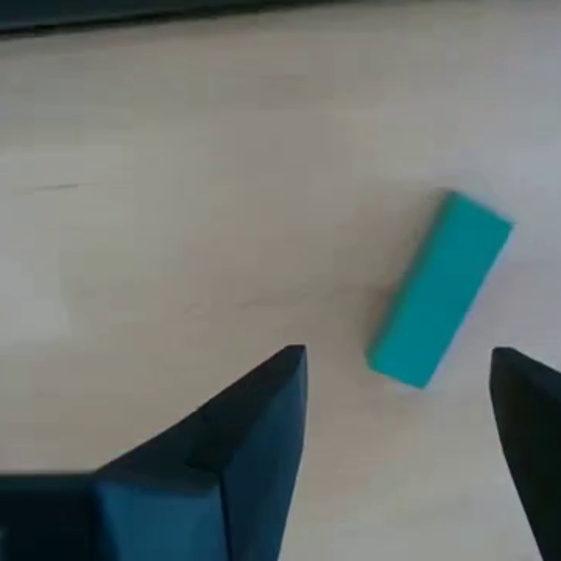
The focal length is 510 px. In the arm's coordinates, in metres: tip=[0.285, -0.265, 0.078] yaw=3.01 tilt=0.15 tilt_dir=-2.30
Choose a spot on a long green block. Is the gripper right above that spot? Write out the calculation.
Long green block: at (460, 250)
Going straight down, the gripper lands at: (365, 271)
Offset right in the image ≈ 0.034 m
Offset up in the image ≈ 0.010 m
Image right, in the arm's axes = (cos(yaw), sin(yaw)) = (cos(3.01), sin(3.01)) = (-0.991, 0.131)
Image up, in the arm's axes = (-sin(yaw), cos(yaw)) = (-0.131, -0.991)
Move = offset right × image right + offset up × image up = 0.034 × (-0.991, 0.131) + 0.010 × (-0.131, -0.991) = (-0.035, -0.005) m
New position = tip + move = (0.285, -0.265) + (-0.035, -0.005) = (0.250, -0.270) m
Distance to move = √((-0.035)² + (-0.005)²) = 0.035 m
Lined up (within 0.02 m)? 0.035 ≥ 0.02, so no
